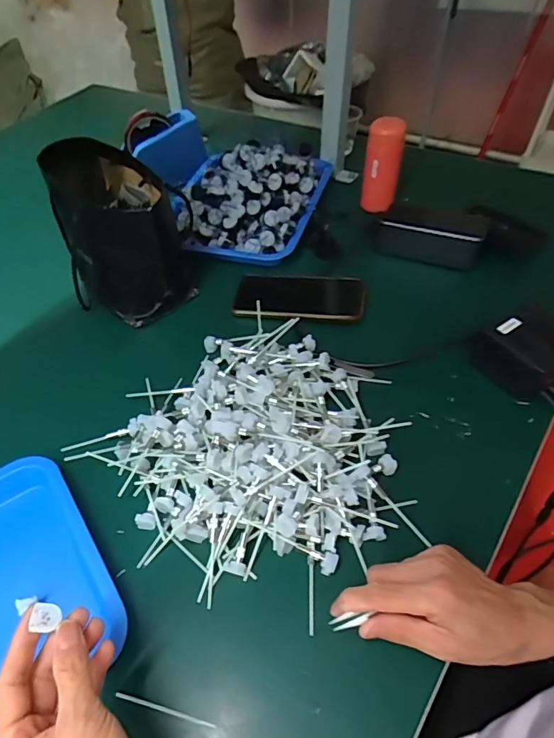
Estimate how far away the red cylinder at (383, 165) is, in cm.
67.0
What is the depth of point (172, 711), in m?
0.341
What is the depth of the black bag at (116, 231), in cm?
59.3
